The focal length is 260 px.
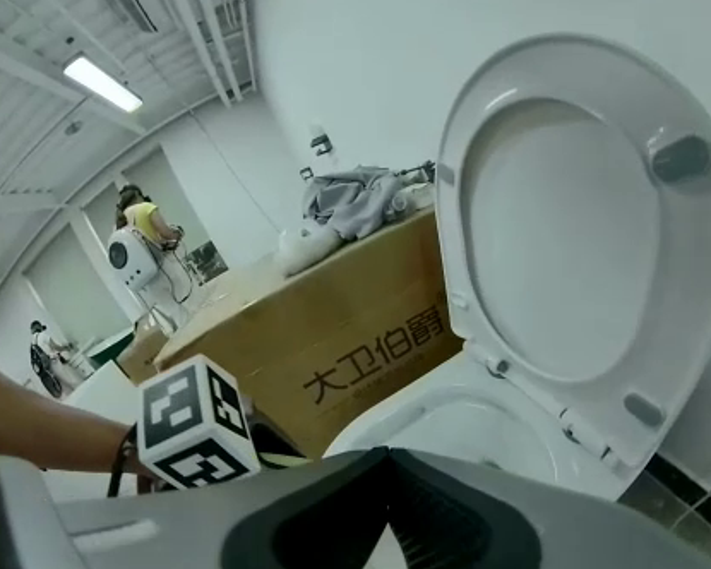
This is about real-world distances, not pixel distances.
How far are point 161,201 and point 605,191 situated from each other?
422.7cm

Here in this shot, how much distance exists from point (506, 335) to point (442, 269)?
0.231 metres

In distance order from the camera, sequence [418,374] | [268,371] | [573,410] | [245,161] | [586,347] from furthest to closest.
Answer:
[245,161] > [418,374] > [268,371] > [573,410] > [586,347]

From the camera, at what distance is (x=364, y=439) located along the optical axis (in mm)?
402

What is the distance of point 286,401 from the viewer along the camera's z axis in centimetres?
51.1

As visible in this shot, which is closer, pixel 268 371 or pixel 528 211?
pixel 528 211

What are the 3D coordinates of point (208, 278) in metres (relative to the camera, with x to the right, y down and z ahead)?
(-2.065, -0.127, 3.493)

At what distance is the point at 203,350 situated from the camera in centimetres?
43.3

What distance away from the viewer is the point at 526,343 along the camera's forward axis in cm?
27.9

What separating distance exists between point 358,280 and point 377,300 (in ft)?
0.191

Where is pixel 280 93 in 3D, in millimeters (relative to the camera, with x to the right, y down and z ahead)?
(-697, -1717, 2116)

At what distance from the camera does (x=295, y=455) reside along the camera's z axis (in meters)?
0.270

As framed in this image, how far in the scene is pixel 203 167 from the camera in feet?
10.149

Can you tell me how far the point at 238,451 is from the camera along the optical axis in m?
0.153

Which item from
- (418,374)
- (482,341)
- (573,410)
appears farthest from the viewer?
(418,374)

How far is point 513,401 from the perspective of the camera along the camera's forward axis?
32.5cm

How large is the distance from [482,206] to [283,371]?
445 millimetres

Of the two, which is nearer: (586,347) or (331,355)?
(586,347)

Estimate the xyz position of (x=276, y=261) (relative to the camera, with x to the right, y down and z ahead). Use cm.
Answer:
(-15.7, -4.8, 51.9)

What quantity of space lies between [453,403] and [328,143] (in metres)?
1.579

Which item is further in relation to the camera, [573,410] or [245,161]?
[245,161]

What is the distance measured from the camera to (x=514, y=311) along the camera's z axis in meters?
0.292

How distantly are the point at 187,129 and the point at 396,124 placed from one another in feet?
11.522
